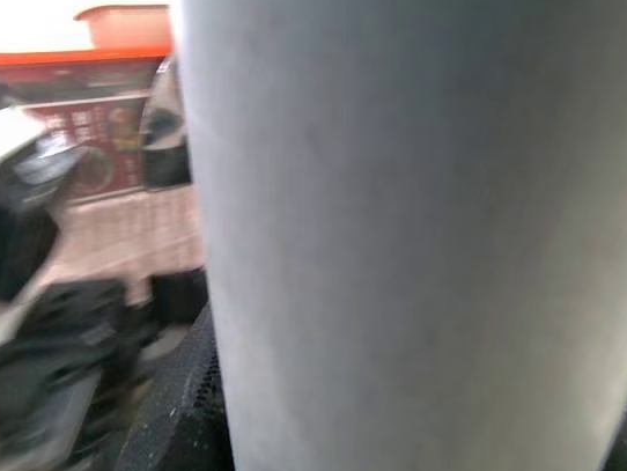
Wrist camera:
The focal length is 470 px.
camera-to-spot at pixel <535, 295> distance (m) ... 0.05
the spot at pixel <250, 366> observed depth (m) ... 0.07
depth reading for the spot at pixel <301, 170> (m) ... 0.05
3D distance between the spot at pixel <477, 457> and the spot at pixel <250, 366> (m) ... 0.03
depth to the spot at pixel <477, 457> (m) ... 0.06
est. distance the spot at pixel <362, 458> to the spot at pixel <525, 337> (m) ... 0.03
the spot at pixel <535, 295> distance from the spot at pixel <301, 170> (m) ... 0.03
